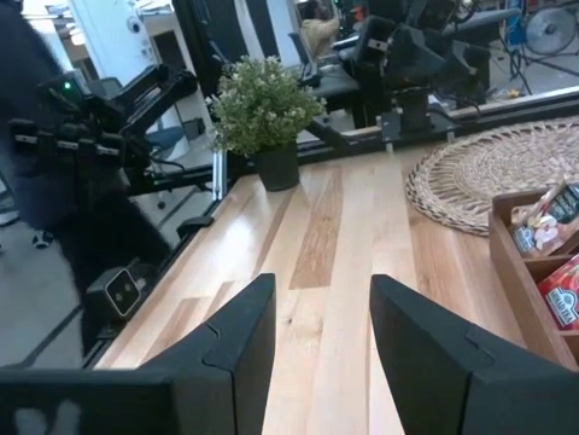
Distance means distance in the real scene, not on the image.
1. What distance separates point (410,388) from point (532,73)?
479.1 cm
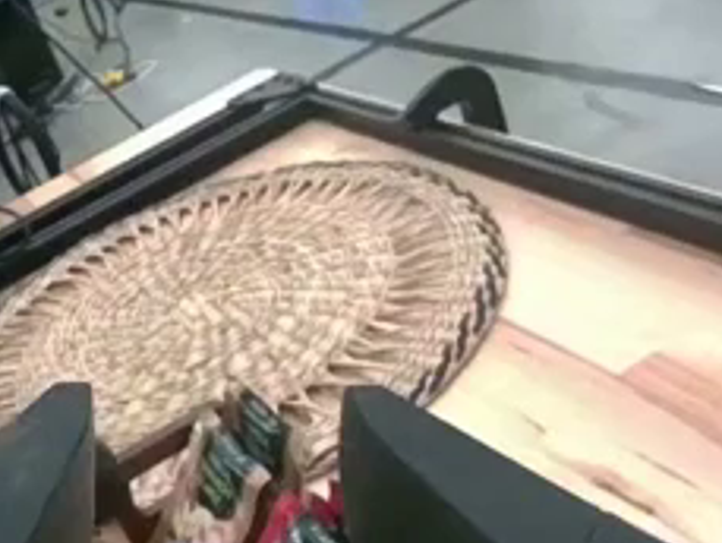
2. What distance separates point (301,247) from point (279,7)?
380.4 cm
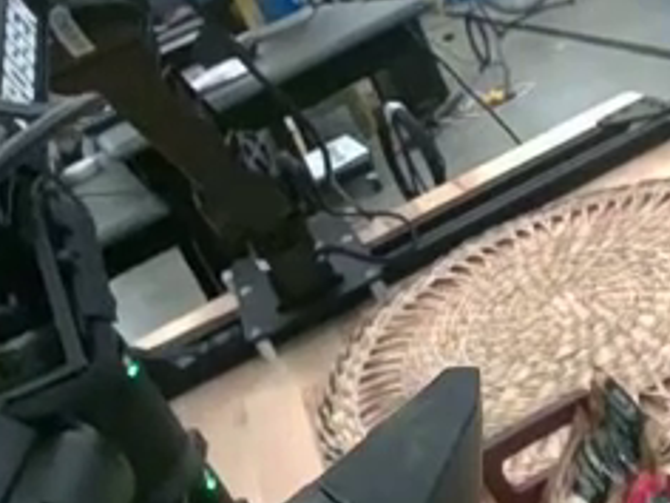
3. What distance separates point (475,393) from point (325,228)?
79.8 cm
